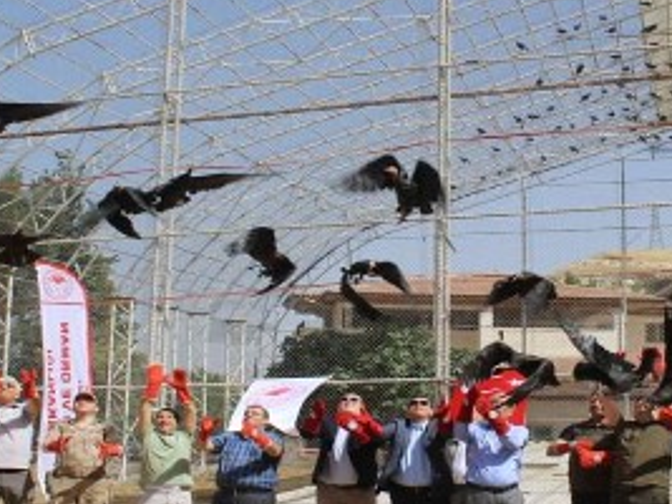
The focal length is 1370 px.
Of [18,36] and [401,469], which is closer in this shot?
[401,469]

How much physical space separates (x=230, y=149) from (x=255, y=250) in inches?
520

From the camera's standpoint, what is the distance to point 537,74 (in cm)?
2382

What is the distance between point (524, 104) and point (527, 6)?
439 cm

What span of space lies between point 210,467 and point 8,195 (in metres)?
5.19

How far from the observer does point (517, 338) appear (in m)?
20.6

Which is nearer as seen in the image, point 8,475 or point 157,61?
point 8,475

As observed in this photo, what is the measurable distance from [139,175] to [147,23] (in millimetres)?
6266

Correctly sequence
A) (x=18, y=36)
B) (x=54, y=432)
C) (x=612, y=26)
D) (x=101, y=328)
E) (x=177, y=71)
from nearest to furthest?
(x=54, y=432) → (x=177, y=71) → (x=18, y=36) → (x=612, y=26) → (x=101, y=328)

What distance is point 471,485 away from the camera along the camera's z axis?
8.71 m

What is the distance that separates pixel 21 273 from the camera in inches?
899

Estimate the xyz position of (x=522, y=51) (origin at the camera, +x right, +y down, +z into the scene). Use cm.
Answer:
(306, -328, 2239)

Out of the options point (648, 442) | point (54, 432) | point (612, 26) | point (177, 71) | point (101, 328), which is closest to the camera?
point (648, 442)

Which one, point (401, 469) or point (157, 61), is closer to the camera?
point (401, 469)

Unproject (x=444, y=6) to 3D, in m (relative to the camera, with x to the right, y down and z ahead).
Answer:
(0.92, -2.09, 11.68)

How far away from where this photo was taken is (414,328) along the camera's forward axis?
20.2m

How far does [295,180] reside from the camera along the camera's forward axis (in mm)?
23300

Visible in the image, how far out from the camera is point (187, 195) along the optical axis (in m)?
8.70

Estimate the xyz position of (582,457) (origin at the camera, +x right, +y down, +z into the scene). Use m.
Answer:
(1.55, 1.29, 8.56)

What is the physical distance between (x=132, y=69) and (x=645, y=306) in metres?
9.32

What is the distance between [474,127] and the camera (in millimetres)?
25217

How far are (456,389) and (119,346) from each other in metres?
18.6

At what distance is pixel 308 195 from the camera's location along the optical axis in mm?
24323
